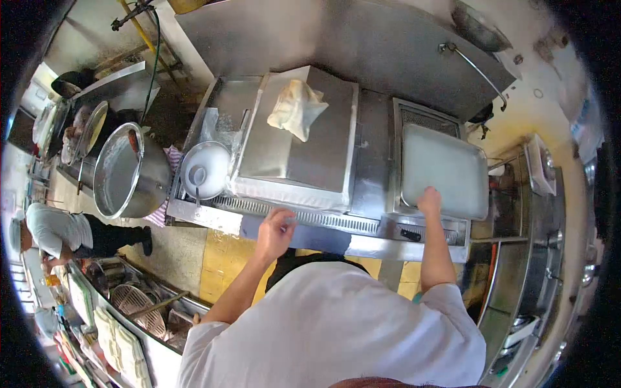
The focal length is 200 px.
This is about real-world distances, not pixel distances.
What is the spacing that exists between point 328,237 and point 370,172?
12.62 inches

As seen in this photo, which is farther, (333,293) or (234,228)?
(234,228)

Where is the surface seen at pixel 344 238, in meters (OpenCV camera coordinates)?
(0.136, 0.161, 0.691)

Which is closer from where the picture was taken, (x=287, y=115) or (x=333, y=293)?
(x=333, y=293)

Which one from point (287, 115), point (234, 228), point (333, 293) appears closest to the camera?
point (333, 293)

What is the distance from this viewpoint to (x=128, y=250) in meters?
1.355

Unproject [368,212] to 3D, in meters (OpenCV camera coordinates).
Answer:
(0.248, 0.079, 0.763)

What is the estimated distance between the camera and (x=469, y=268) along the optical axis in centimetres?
143.4

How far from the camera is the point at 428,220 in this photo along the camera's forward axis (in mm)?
483

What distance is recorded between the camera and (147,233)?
1.536 meters

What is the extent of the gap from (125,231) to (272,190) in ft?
6.895

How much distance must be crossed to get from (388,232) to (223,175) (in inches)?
27.29

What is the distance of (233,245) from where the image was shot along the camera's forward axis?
145.4 centimetres

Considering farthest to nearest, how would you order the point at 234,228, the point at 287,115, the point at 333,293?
the point at 234,228 > the point at 287,115 > the point at 333,293

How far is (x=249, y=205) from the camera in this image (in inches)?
29.45

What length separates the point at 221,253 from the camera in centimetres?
144.7

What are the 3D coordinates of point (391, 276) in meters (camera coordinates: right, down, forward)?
(0.633, 0.625, 1.292)

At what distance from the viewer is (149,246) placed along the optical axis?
148.3 cm

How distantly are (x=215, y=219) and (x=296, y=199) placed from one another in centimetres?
32.3

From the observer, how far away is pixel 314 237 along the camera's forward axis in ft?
2.285

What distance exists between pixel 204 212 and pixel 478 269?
7.811ft

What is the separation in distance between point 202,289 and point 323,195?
145.7cm
